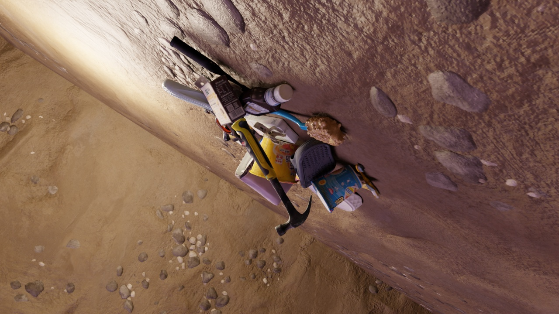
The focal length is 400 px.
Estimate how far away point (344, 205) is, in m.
1.32
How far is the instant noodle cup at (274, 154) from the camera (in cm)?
114.1
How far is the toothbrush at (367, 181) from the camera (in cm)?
107.2
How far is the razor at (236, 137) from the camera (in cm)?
131.5
